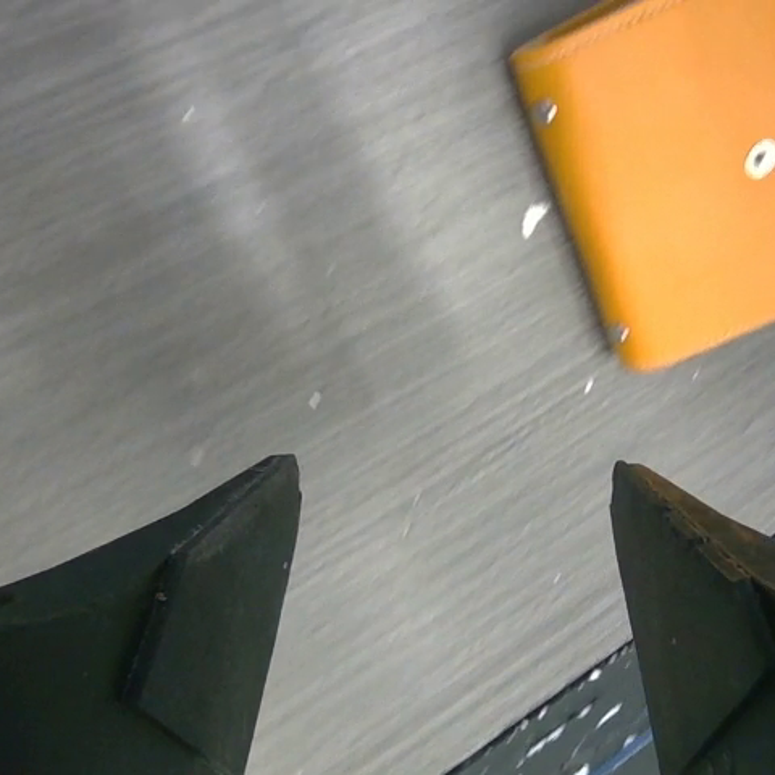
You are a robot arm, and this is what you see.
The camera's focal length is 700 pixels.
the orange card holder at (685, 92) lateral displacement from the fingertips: right 0.063 meters
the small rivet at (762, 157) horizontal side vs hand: right
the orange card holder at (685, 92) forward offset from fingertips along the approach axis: 0.098 meters
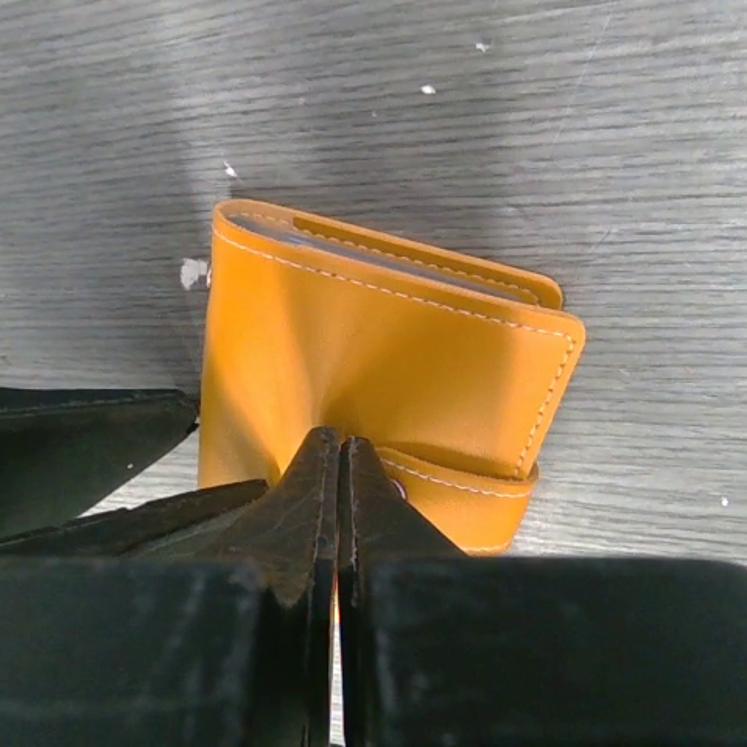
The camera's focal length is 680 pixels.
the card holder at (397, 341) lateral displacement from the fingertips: right 0.012 meters
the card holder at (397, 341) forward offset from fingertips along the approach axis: 0.007 meters
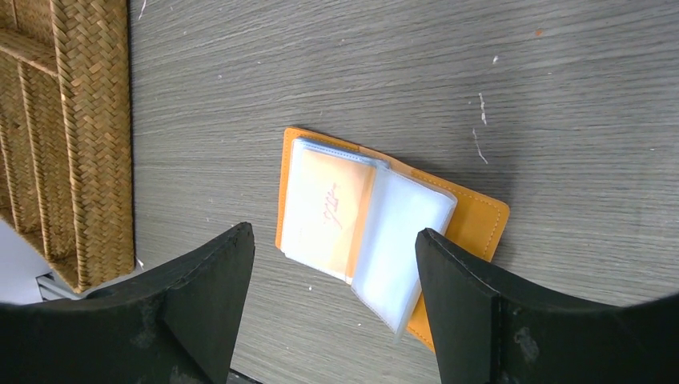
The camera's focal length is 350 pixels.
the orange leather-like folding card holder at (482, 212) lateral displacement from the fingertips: right 0.077 meters
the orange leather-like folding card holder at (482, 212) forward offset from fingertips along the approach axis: 0.026 meters
